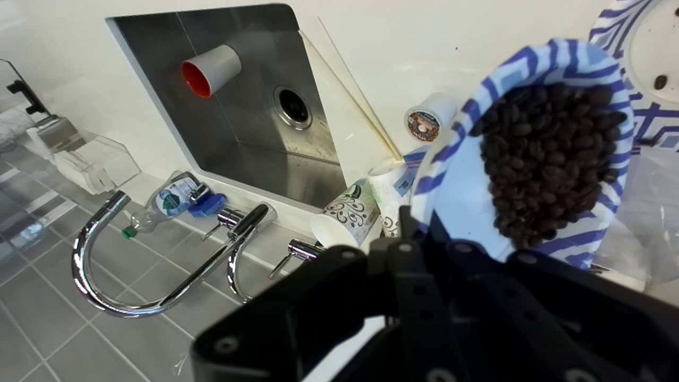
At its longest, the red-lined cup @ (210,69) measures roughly 13.2 cm.
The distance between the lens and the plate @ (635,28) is 30.4 cm.
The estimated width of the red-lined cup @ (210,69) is 8.1 cm.
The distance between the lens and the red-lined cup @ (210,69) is 86.7 cm.
